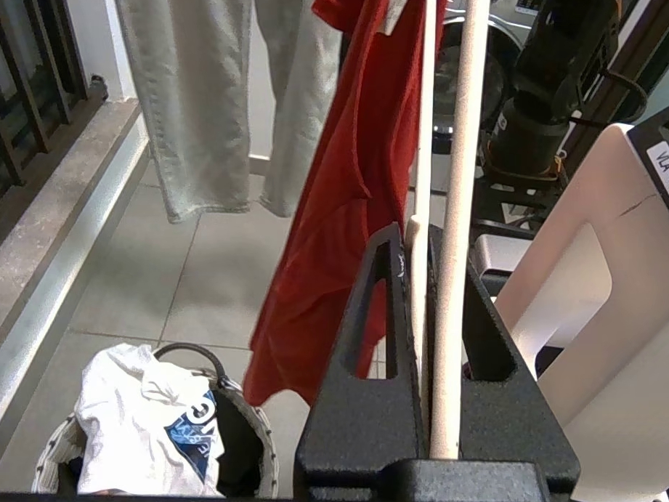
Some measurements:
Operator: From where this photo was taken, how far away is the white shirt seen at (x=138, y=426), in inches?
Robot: 31.7 in from the camera.
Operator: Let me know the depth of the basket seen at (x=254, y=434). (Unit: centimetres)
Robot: The depth is 87.7 cm.
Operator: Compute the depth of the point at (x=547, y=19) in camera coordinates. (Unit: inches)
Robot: 18.3 in or so.
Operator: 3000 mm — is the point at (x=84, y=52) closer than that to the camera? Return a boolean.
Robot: True
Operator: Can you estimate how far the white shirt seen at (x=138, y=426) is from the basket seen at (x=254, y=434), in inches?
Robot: I'd say 7.8 in.
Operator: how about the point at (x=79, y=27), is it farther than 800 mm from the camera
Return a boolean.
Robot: True
